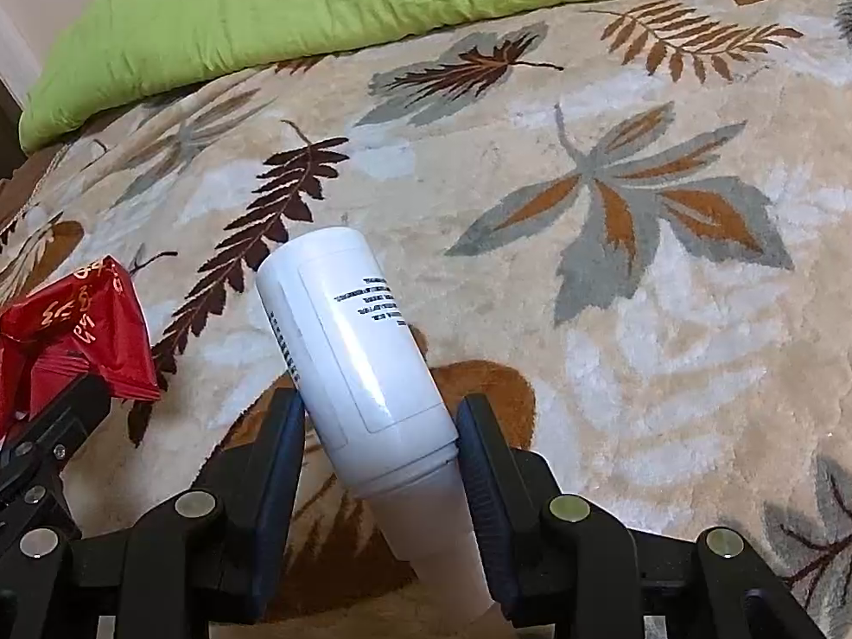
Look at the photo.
In a mirror-image copy of this photo, is the wrapper to the left or right of the white plastic bottle seen at [353, 353]?
right
To pan the camera from the white plastic bottle seen at [353, 353] toward the wrapper, which way should it not turn, left or right?
right
